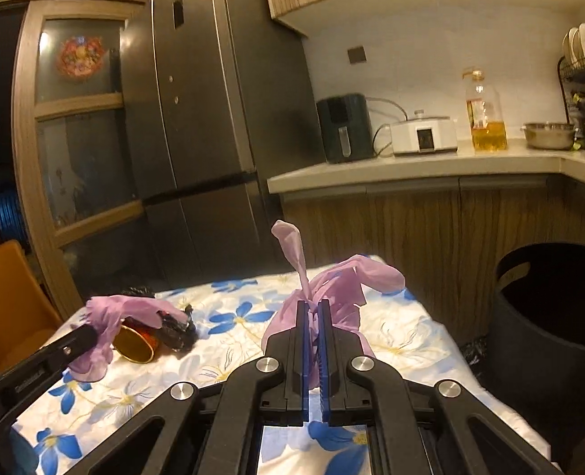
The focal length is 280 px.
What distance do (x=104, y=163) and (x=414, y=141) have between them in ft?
4.64

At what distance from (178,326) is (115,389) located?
0.13m

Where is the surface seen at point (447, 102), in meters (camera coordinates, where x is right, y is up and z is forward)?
(0.703, 0.632, 1.035)

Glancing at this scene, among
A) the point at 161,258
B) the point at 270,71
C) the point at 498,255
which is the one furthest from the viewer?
the point at 161,258

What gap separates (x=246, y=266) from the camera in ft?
3.32

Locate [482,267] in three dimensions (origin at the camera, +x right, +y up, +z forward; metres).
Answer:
(0.592, -0.094, 0.724)

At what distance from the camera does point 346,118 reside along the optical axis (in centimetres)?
108.7

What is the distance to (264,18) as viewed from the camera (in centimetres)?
93.3

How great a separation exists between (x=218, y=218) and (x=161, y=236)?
43.6 centimetres

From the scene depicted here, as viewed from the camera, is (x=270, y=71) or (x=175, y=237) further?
(x=175, y=237)

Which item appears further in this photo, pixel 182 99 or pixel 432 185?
pixel 182 99

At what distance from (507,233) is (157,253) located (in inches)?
58.99

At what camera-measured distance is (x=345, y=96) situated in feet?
3.51

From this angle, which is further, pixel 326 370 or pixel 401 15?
pixel 401 15

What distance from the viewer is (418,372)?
23.2cm

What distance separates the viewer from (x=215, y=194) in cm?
96.4

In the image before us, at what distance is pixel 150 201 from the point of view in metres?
1.20

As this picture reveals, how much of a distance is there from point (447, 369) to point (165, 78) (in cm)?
122.2

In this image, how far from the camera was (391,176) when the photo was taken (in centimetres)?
76.8

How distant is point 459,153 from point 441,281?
0.45 meters

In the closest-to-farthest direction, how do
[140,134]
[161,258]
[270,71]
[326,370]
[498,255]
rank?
[326,370], [498,255], [270,71], [140,134], [161,258]

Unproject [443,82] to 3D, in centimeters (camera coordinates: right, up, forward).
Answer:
(68.8, 73.2, 100.6)

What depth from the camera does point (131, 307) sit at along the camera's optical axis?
0.595 feet
